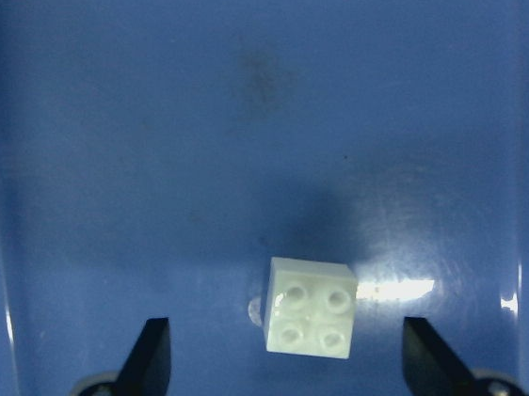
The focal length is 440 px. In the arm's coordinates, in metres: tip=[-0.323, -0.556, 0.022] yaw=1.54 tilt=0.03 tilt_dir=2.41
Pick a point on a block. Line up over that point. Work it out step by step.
Block: pixel (310, 307)
Going straight down, the gripper lands at: (287, 322)
Offset right in the image ≈ 0.009 m
Offset up in the image ≈ 0.005 m
Image right, in the arm's axes = (cos(yaw), sin(yaw)) = (cos(1.54), sin(1.54)) = (0.031, 1.000)
Image up, in the arm's axes = (-sin(yaw), cos(yaw)) = (-1.000, 0.031)
Move = offset right × image right + offset up × image up = 0.009 × (0.031, 1.000) + 0.005 × (-1.000, 0.031) = (-0.005, 0.009) m
Target = tip + move = (-0.323, -0.556) + (-0.005, 0.009) = (-0.328, -0.547) m
Length of the move = √((-0.005)² + 0.009²) = 0.010 m
Already lined up (within 0.02 m)? 0.010 < 0.02, so yes
